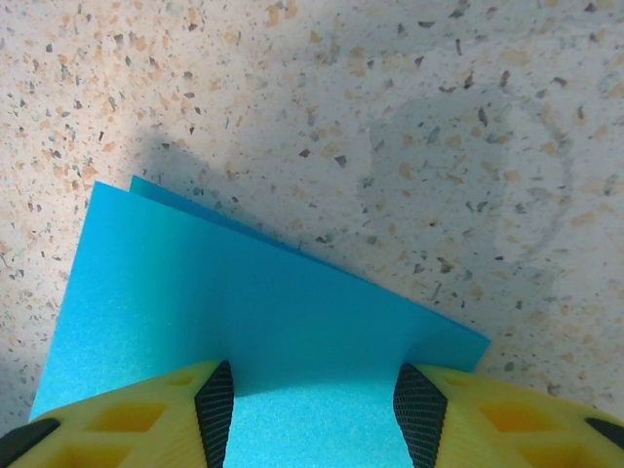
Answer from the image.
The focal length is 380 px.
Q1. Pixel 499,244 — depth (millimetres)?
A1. 79

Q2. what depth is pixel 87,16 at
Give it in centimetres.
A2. 9.3

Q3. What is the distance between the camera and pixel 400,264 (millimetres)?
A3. 85

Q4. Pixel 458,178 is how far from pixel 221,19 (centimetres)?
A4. 6.3

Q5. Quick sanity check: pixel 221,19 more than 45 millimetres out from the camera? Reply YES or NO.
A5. YES

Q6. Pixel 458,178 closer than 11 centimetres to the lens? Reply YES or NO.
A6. YES

